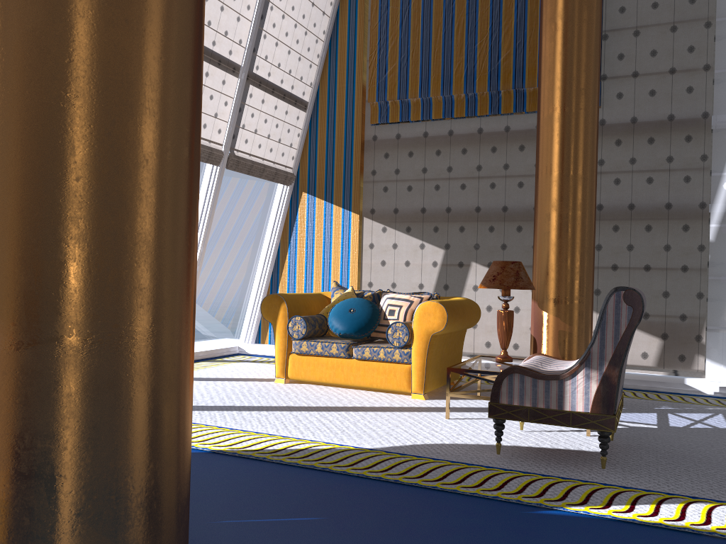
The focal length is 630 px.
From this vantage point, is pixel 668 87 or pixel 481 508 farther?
pixel 668 87

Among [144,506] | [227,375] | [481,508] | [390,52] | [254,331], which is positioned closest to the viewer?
[144,506]

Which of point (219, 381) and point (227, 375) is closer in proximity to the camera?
point (219, 381)

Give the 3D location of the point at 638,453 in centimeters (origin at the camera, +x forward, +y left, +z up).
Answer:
(368, -153, -103)

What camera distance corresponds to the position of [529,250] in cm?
696

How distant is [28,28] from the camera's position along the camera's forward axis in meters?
1.08

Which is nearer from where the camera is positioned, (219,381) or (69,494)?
(69,494)

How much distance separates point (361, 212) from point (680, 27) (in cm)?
397

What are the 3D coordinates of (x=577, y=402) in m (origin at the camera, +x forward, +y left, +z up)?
(3.33, -1.06, -0.66)

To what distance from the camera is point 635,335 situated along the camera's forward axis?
6511 millimetres

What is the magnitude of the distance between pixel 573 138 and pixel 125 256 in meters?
4.54

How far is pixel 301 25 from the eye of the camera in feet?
24.2

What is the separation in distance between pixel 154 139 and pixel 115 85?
0.11 metres

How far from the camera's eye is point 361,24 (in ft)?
25.6

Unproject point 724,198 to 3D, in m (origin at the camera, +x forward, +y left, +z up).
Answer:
(6.07, -3.35, 0.77)

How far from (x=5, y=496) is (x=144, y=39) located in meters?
0.85

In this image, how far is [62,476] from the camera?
43.1 inches

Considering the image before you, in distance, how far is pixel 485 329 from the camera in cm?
714

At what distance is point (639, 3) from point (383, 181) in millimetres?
3342

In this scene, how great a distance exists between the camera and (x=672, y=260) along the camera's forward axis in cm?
638

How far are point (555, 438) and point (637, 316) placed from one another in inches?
45.1

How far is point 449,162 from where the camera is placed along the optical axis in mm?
7344

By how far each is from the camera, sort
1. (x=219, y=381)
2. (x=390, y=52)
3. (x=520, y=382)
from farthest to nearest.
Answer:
(x=390, y=52) > (x=219, y=381) > (x=520, y=382)
